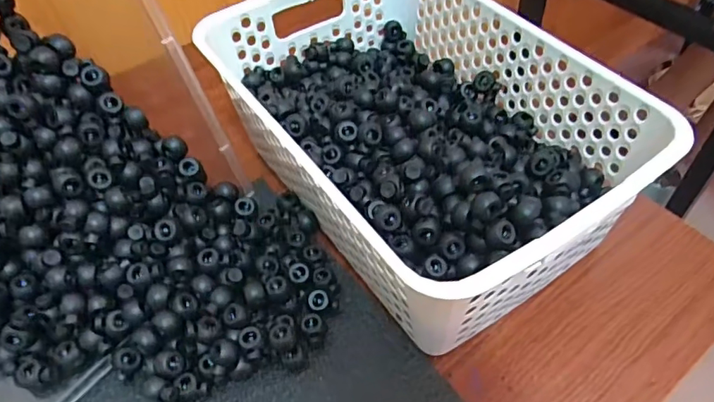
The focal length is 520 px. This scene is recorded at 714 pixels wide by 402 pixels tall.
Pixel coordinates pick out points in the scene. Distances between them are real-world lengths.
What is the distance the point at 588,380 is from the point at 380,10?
0.357 meters

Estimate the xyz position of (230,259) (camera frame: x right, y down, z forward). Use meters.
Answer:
(-0.085, 0.041, 0.356)

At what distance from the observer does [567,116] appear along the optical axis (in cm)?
37.6

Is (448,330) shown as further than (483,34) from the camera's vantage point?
No

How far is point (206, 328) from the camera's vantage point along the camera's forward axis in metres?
0.328

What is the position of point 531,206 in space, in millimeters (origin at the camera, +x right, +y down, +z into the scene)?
(105, 4, 304)

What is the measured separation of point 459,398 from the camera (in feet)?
1.023

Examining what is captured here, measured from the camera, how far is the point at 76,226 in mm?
340

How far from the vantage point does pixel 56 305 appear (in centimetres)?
33.7

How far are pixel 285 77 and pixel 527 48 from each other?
0.196m

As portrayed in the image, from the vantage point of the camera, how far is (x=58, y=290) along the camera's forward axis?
0.332 meters

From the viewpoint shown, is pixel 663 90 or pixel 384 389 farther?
pixel 663 90

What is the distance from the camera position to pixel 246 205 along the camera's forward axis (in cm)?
38.4

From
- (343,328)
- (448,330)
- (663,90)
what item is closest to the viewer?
(448,330)

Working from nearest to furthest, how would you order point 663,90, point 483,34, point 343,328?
1. point 343,328
2. point 483,34
3. point 663,90

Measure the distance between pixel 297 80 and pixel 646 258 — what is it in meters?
0.308

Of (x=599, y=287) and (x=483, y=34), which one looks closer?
(x=599, y=287)

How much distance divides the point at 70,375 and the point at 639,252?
0.403m

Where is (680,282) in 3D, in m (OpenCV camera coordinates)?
(0.237, 0.059, 0.358)

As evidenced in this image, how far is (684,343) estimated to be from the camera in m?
0.329

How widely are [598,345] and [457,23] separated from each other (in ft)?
0.910

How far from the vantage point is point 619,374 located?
32.3cm

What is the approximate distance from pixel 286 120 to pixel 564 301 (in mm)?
241
